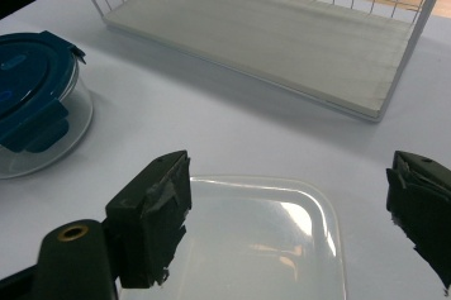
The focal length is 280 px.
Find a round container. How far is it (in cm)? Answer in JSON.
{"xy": [44, 104], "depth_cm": 21.4}
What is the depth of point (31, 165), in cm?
25.6
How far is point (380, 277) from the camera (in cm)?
19.1
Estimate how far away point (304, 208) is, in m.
0.224
